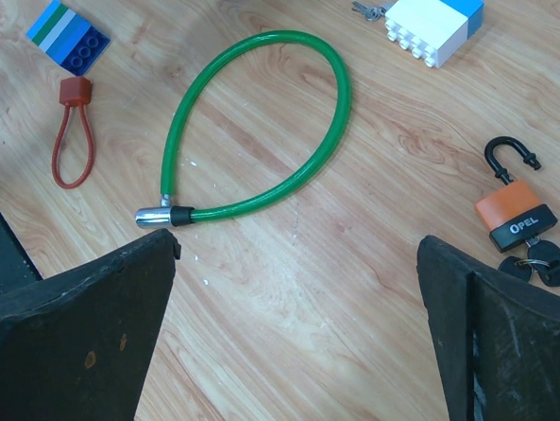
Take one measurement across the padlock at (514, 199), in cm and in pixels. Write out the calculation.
Physical size ≈ 8.4 cm
Endpoints: (486, 145), (533, 236)
Apparent size = sqrt((533 - 486)^2 + (236 - 145)^2) = 102 px
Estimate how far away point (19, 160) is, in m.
0.517
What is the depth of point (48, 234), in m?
0.467
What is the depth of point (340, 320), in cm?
34.2
